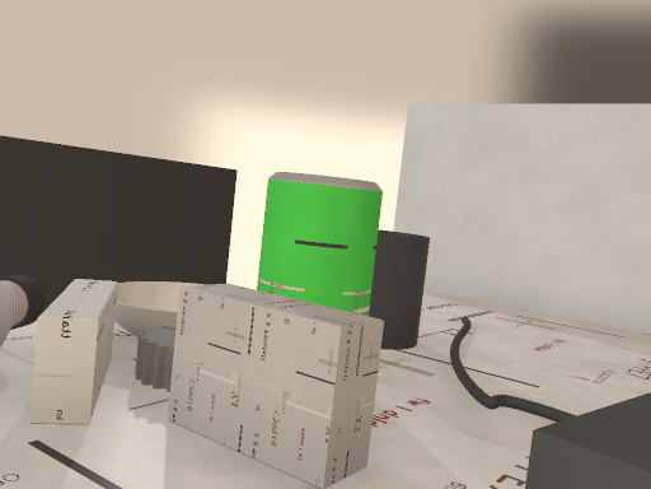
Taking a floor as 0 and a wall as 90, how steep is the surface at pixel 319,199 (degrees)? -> 90°
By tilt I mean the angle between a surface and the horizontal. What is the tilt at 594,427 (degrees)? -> 0°
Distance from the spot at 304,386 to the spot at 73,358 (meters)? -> 0.105 m
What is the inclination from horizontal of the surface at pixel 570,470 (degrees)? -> 90°
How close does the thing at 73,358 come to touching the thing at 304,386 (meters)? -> 0.033 m
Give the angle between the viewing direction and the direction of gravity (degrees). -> 86°
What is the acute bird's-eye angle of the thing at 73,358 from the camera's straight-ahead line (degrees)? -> 14°
